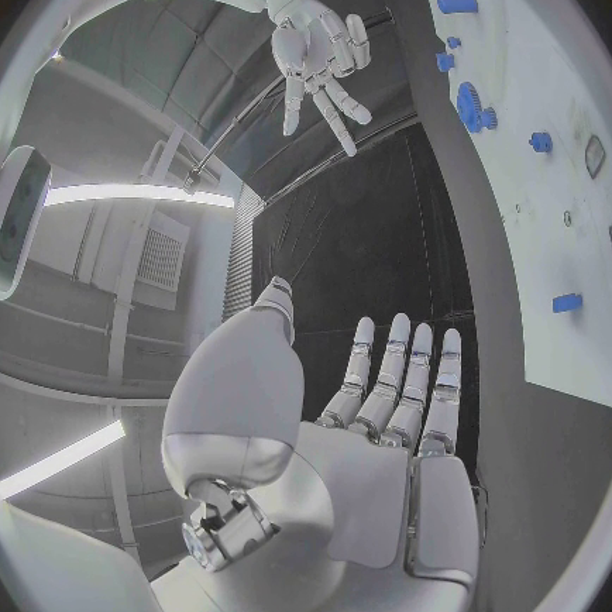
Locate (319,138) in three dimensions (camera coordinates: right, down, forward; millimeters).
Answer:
(80, -832, 1031)

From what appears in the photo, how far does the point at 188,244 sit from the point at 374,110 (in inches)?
86.72

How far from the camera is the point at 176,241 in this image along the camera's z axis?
1.95 metres

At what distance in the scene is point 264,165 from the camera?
3.895ft

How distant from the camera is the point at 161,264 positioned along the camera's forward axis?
1812mm

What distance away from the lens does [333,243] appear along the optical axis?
36.58 inches

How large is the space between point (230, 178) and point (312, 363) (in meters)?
2.04

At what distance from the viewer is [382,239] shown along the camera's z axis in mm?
743

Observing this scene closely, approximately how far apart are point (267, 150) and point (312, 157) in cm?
29.6

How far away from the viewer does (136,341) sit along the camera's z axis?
1.57 metres

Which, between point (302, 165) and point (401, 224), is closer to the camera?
point (401, 224)

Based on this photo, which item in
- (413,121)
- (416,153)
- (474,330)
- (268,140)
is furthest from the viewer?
(268,140)

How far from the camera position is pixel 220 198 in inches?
64.36

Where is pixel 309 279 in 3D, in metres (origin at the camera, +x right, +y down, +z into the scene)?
(0.018, -0.112, 1.012)

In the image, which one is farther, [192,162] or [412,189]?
[192,162]

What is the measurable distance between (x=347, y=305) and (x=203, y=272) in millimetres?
1932

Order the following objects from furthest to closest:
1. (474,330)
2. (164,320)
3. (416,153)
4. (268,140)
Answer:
(164,320)
(268,140)
(416,153)
(474,330)

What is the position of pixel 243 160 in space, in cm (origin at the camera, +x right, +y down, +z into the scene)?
(-42.7, -80.1, 114.2)

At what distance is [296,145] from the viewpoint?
1.07m

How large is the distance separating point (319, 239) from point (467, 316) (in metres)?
0.75

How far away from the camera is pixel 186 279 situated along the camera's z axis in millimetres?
2064

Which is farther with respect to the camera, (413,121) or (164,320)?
(164,320)

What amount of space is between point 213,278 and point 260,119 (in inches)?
58.26
